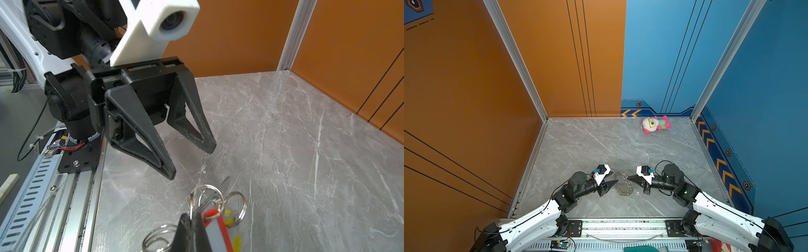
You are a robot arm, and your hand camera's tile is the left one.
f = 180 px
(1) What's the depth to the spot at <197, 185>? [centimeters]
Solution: 34.2
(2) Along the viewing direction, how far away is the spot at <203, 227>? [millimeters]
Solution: 82
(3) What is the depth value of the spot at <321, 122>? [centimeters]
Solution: 52.5
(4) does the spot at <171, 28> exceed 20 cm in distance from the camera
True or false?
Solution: false
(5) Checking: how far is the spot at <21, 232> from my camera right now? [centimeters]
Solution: 25.4
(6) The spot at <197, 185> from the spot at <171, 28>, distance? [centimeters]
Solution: 27.7
